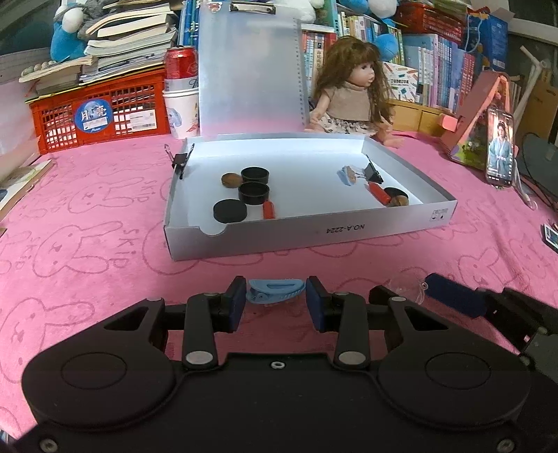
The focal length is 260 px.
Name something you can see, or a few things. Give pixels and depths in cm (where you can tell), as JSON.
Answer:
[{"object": "doll", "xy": [352, 94], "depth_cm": 48.3}, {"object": "white box", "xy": [307, 233], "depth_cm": 21.2}, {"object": "blue hair clip", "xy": [274, 292], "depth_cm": 15.7}, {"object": "black disc", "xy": [229, 210], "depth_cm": 25.1}, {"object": "phone", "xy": [500, 149]}, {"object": "red crate", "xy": [97, 114], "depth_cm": 44.3}]

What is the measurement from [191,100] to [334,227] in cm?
37.8

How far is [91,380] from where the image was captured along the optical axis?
0.135 ft

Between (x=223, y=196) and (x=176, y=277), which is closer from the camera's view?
(x=176, y=277)

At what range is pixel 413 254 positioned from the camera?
8.77 inches

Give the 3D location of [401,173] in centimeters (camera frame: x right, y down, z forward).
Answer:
(17.9, -6.7, 34.3)

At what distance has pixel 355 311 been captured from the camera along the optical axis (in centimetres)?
8.5

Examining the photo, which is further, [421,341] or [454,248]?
[454,248]

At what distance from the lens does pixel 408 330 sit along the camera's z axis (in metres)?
0.068

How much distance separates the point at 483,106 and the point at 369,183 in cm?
39.0

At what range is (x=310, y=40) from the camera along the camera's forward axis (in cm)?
49.0

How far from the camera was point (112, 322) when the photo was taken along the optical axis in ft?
0.227

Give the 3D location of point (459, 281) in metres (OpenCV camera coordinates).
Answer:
(0.170, 0.058, 0.194)

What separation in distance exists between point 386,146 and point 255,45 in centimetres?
34.7

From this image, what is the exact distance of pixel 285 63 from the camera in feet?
1.560

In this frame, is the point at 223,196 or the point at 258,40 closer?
the point at 223,196

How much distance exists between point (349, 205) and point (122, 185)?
29.0 cm

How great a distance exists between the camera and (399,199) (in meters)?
0.273
